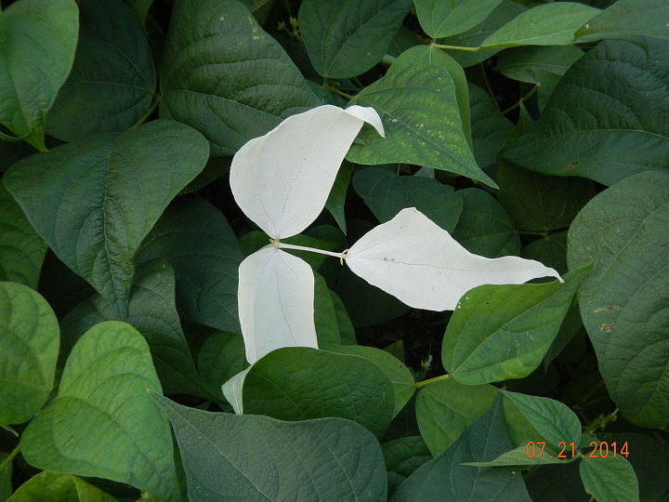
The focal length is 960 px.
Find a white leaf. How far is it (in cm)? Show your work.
Pixel: (430, 263)
Edge pixels: (348, 252), (560, 280)
Size in the image = √((560 − 348)² + (280 − 252)²) = 214 px
Actual size ≈ 9.8 cm
Distance from the camera = focal length × actual size ÷ size in the image = 960 × 9.8 ÷ 214 = 44.0 cm
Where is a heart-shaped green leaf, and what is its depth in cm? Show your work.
Pixel: (107, 196)
Edge pixels: (47, 243), (192, 129)
Size in the image = √((192 − 47)² + (243 − 129)²) = 184 px
Actual size ≈ 8.5 cm
Distance from the camera = focal length × actual size ÷ size in the image = 960 × 8.5 ÷ 184 = 44.3 cm
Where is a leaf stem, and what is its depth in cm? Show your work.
Pixel: (309, 249)
Edge pixels: (272, 243), (347, 257)
Size in the image = √((347 − 272)² + (257 − 243)²) = 76 px
Actual size ≈ 3.6 cm
Distance from the camera = focal length × actual size ÷ size in the image = 960 × 3.6 ÷ 76 = 45.5 cm
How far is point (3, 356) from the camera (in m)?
0.45
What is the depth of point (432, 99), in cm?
46.6
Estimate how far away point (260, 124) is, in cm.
46.7
